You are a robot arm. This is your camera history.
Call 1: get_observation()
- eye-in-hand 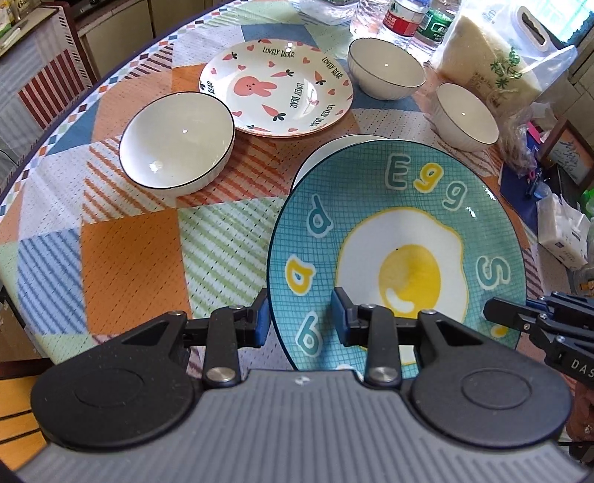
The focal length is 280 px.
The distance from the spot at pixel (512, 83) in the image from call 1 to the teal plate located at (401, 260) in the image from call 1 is 0.450 metres.
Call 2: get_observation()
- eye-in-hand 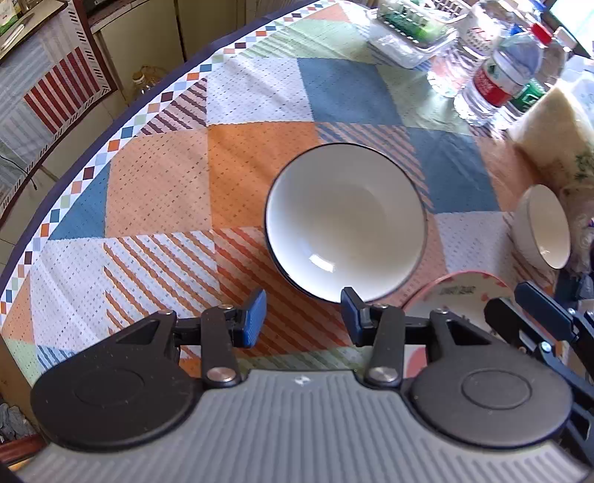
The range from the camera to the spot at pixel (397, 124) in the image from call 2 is 0.330 metres.
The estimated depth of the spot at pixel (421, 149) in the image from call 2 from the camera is 0.323 metres.
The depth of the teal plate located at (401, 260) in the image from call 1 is 0.179 metres.
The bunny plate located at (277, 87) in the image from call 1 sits 0.347 metres from the camera.
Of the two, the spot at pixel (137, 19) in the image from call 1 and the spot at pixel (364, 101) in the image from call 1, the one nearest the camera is the spot at pixel (364, 101) in the image from call 1.
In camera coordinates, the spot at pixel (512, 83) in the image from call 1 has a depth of 0.334 metres.
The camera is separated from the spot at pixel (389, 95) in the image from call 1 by 0.342 metres.
